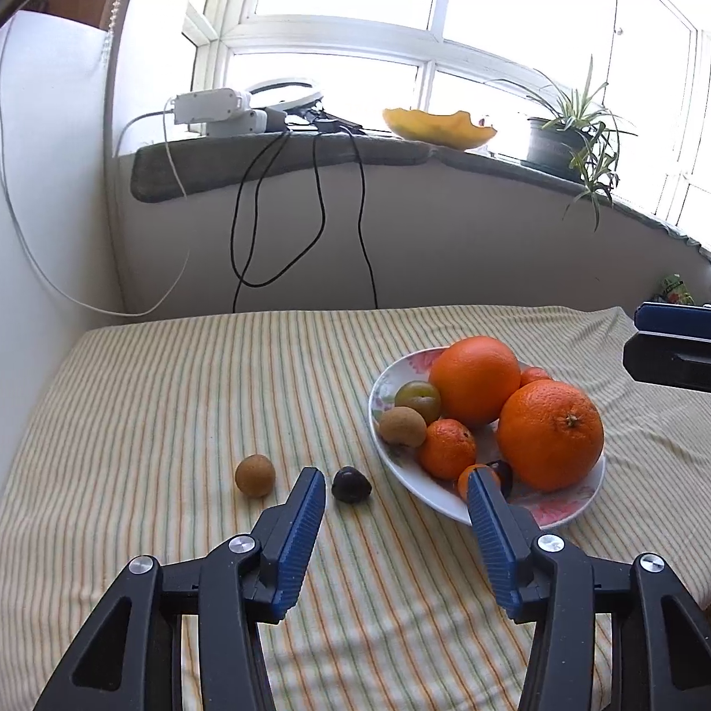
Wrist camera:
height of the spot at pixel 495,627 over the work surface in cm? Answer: about 0.0 cm
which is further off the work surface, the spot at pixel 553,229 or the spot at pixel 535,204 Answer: the spot at pixel 535,204
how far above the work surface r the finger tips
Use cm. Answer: about 8.4 cm
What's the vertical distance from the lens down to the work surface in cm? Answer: about 19.3 cm
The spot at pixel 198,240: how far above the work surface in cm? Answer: about 5.2 cm
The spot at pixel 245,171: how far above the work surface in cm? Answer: about 14.2 cm
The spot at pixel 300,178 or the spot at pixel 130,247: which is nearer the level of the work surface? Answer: the spot at pixel 130,247
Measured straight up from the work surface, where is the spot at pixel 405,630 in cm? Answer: about 0.0 cm
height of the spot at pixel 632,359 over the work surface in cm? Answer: about 14.1 cm
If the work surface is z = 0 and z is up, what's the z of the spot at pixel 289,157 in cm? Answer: about 16.0 cm
